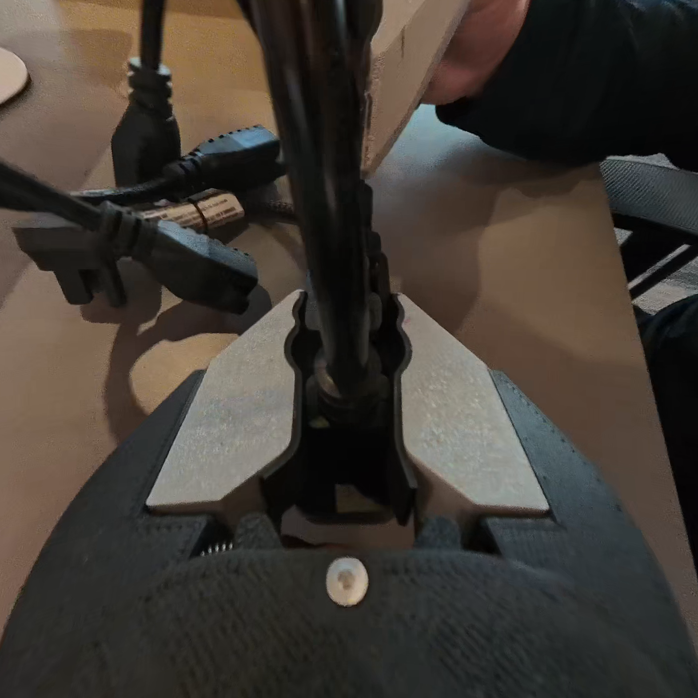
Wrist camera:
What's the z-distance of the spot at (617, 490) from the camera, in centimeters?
around 17.8 cm
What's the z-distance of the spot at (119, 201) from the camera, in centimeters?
around 15.2 cm
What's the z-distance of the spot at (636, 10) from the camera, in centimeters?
around 20.7 cm
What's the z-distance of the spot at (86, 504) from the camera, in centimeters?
around 6.4 cm
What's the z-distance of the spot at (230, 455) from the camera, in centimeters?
around 7.3 cm
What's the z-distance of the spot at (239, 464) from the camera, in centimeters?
around 7.1 cm
